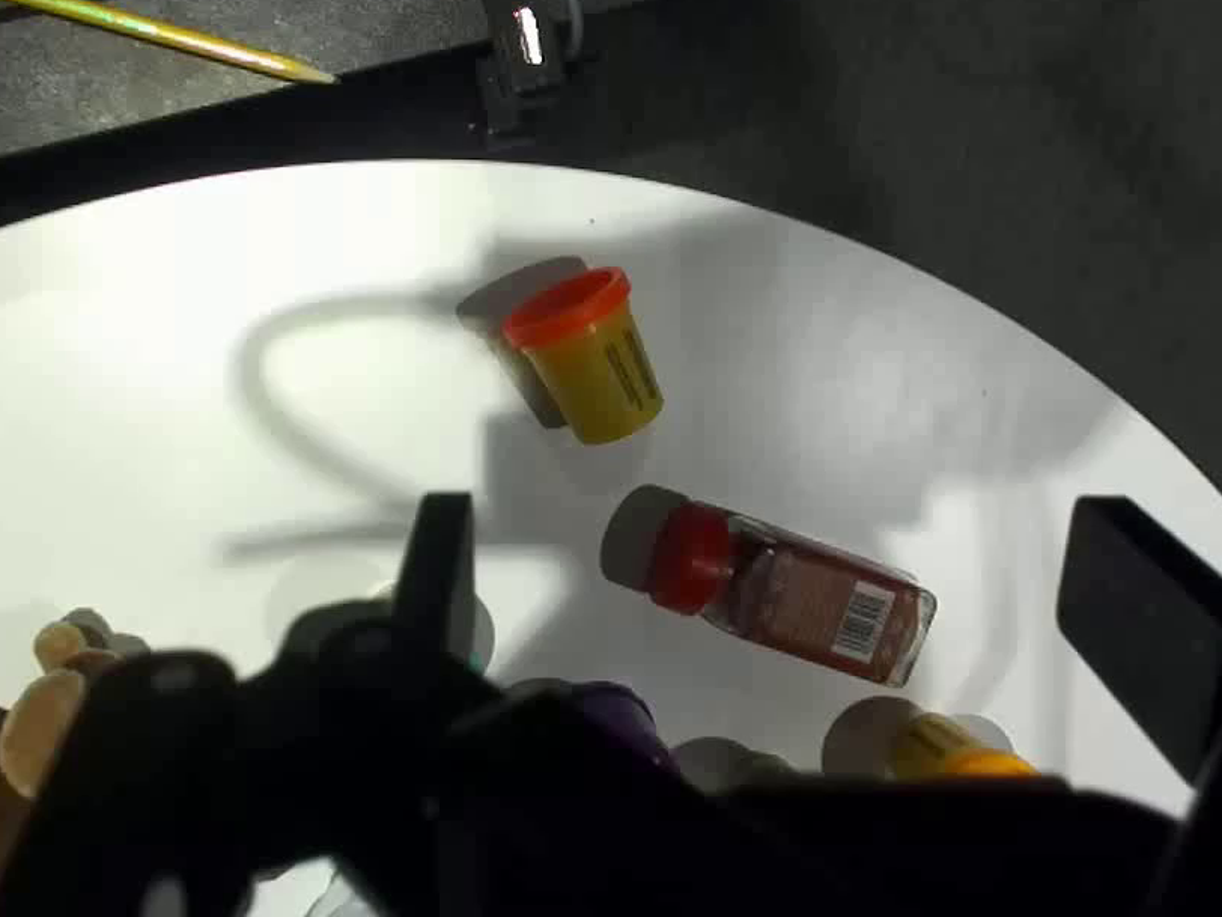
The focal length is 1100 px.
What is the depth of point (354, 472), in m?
0.443
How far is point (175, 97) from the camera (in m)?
0.405
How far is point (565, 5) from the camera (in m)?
0.409
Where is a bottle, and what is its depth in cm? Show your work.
Pixel: (777, 587)
Opposite edges: (655, 545), (921, 641)
Size in the image = sqrt((921 - 655)^2 + (641 - 545)^2) = 283 px
Real size ≈ 11.4 cm
Distance from the camera = focal length * real size / size in the image = 1100 * 11.4 / 283 = 44.3 cm
